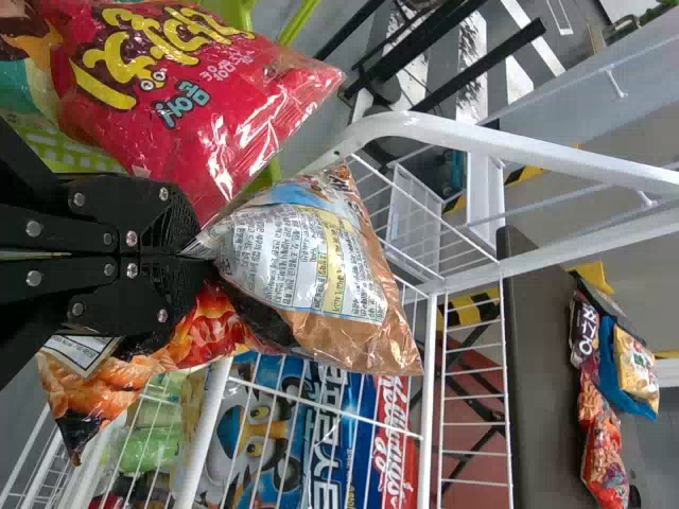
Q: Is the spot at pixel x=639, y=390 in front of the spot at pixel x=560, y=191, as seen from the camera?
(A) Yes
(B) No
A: (A) Yes
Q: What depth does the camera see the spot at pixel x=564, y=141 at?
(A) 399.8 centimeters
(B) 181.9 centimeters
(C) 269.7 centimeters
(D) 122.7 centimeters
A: (B) 181.9 centimeters
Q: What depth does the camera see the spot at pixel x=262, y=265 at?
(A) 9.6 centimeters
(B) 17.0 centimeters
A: (B) 17.0 centimeters
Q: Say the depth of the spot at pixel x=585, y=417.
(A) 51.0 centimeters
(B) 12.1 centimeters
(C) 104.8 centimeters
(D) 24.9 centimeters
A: (C) 104.8 centimeters
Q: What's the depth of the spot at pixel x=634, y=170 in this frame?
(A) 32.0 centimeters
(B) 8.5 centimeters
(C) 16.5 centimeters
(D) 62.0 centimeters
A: (A) 32.0 centimeters
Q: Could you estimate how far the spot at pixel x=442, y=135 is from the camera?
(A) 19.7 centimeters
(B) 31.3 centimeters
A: (B) 31.3 centimeters
